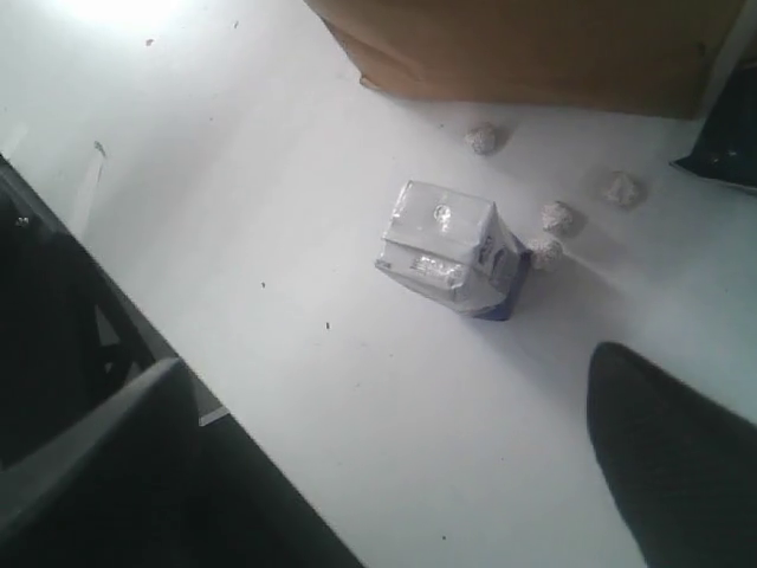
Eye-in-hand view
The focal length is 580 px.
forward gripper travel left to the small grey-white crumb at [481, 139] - 27.2 cm
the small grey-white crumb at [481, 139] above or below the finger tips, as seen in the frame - above
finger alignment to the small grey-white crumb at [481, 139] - 6.8 cm right, then 1.5 cm up
